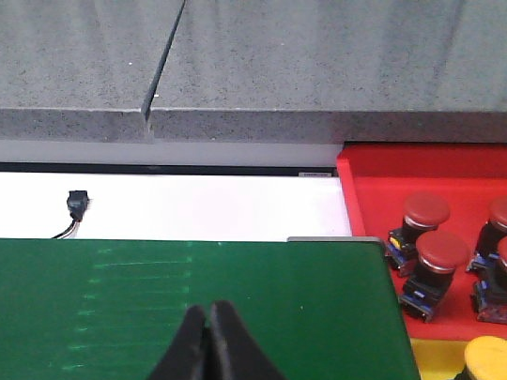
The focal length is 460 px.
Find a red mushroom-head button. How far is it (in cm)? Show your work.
Position in the image: (427, 208)
Edge pixels: (404, 209), (449, 209)
Size in pixels = 449 - 404 = 45 px
True size ≈ 3.6 cm
Distance = focal length · true size / size in pixels = 460 · 3.6 / 45 = 36.8 cm
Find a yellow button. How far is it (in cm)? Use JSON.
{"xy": [485, 352], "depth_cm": 29.9}
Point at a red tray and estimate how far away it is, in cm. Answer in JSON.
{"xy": [379, 174], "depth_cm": 54.2}
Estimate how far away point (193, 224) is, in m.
0.51
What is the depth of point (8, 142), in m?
0.56
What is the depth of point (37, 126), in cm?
52.6
